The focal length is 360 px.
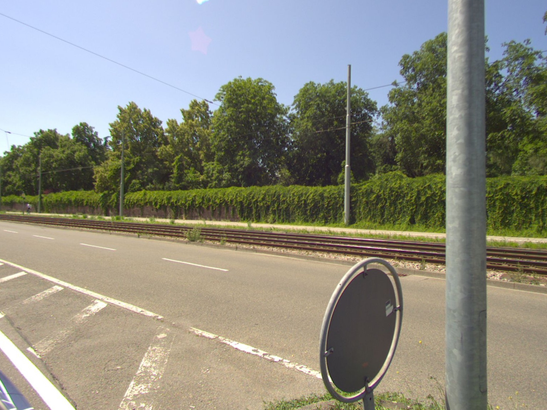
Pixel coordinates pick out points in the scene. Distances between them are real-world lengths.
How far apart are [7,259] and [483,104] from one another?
12065 millimetres

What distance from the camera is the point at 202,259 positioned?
1046cm

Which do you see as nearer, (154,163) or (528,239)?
(528,239)

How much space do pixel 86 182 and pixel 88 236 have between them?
5636cm

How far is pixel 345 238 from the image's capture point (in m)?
17.7

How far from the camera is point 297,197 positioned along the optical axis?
2620 centimetres

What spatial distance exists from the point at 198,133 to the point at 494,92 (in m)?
45.6

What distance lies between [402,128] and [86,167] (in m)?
62.8

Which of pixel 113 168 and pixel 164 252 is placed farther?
pixel 113 168

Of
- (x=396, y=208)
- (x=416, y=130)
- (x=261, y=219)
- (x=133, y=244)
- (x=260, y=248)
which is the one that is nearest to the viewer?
(x=260, y=248)

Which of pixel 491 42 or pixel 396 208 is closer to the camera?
pixel 491 42

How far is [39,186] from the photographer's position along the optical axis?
72837 mm

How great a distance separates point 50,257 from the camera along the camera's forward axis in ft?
34.5

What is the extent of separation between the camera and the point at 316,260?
33.7 feet

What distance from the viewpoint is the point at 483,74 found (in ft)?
5.01

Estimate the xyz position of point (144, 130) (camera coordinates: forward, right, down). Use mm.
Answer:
(49662, -17746, -9994)

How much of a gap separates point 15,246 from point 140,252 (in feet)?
18.7

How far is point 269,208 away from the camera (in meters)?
28.3

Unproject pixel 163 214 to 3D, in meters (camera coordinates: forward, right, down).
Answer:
(39.07, -11.96, 1.01)

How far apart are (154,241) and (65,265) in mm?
7158

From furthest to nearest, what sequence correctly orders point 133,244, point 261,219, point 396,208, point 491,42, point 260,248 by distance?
point 261,219, point 396,208, point 133,244, point 260,248, point 491,42

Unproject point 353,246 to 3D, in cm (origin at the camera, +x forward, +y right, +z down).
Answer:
(1496, 336, 169)

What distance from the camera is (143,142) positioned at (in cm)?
5048
